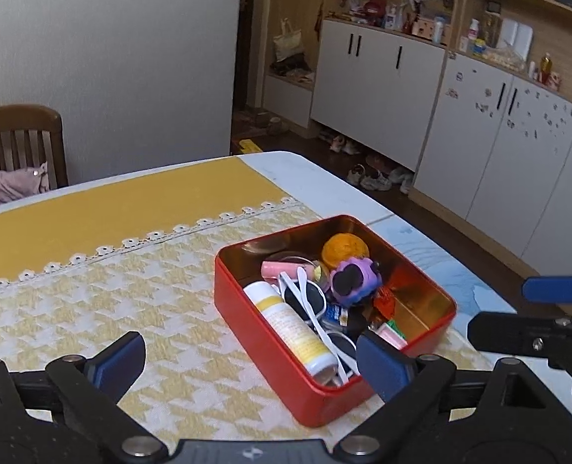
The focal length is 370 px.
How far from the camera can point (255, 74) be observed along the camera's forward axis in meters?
3.085

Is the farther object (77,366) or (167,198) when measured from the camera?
(167,198)

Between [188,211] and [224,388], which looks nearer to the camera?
[224,388]

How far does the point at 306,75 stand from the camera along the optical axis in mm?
2853

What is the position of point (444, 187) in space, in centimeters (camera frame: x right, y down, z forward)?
(94.5, -26.8, 206.3)

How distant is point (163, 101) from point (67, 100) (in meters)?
0.348

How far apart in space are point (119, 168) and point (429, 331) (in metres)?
1.228

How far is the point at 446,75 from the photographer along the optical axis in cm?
182.8

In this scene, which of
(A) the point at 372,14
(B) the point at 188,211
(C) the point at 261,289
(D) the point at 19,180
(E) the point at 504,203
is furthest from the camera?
(A) the point at 372,14

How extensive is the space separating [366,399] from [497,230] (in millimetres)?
1917

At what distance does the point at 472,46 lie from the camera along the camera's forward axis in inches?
68.57

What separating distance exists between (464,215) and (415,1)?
1478 millimetres

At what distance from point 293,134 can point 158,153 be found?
1.754m

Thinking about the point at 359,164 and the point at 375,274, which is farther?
the point at 359,164

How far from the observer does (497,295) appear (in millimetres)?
462

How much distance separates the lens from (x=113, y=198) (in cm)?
51.6

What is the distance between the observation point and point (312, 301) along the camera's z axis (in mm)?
354

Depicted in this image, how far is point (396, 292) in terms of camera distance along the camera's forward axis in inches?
16.32

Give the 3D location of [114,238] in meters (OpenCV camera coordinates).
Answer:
(-0.220, 0.007, 0.445)

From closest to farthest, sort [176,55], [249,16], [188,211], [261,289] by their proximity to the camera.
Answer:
[261,289], [188,211], [176,55], [249,16]

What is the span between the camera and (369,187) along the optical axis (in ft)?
7.571

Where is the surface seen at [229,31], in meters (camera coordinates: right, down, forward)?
(-0.195, -0.748, 1.231)

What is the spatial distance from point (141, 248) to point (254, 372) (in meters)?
0.219
